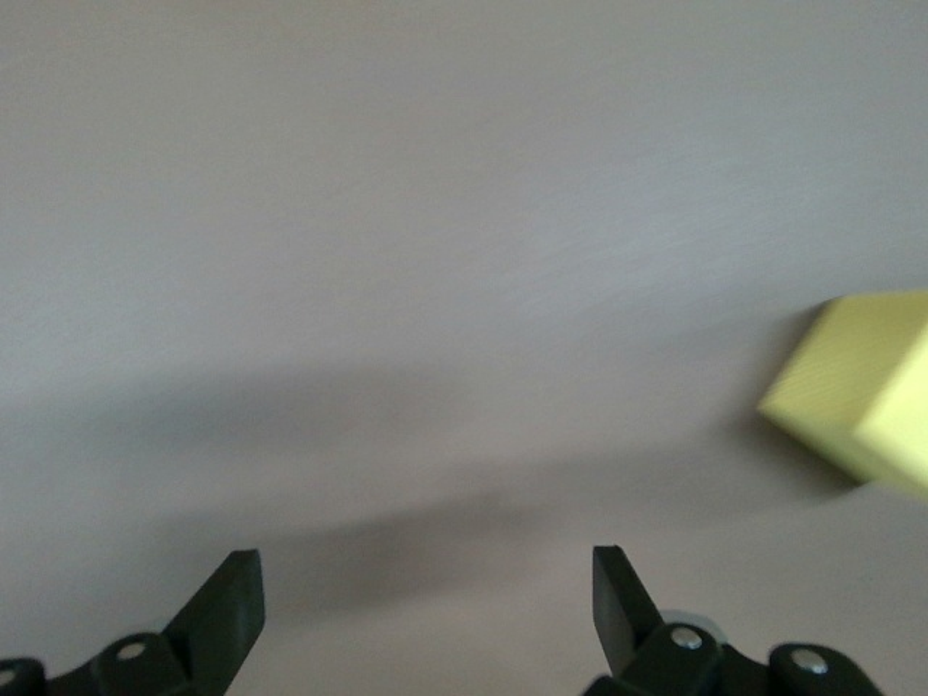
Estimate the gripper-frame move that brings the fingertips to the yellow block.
15 cm to the right, 4 cm up and 4 cm forward from the fingertips.

